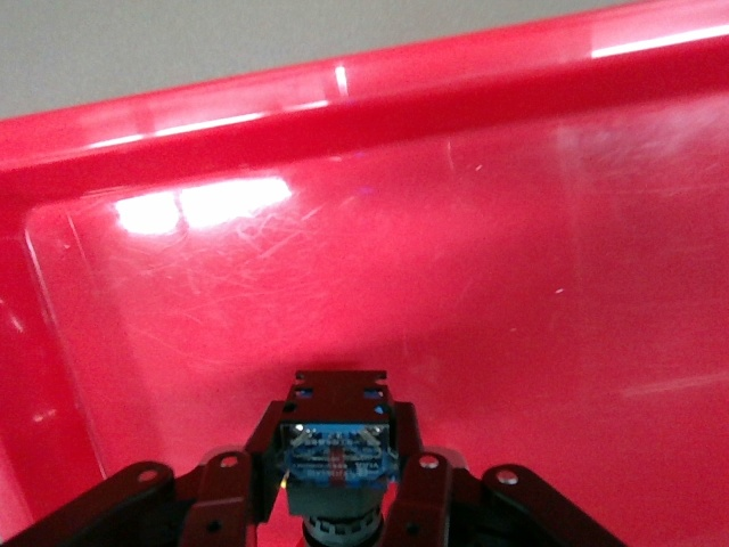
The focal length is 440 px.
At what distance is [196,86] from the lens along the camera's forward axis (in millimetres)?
122

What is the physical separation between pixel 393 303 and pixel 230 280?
0.061m

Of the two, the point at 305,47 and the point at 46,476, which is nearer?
the point at 305,47

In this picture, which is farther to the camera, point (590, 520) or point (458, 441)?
point (458, 441)

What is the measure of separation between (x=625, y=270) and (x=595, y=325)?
0.075 feet

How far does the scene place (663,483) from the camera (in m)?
0.181

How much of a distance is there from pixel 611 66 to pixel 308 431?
0.135m

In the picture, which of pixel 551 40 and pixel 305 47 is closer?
pixel 551 40

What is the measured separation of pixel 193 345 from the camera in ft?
0.560

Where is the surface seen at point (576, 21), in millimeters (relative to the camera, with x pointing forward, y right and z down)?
(116, 55, -68)

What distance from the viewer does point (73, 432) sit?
0.577ft

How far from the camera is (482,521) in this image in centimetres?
10.5

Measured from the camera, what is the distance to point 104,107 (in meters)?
0.125

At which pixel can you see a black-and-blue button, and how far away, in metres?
(338,448), 0.132 metres

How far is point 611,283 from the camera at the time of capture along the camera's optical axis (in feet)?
0.530

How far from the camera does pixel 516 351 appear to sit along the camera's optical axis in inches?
6.64

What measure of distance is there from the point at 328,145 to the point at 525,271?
84 mm

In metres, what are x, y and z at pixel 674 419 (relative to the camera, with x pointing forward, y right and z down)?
(0.174, 0.122, 0.056)

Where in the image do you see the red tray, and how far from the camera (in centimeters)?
(399,262), 16.2 centimeters
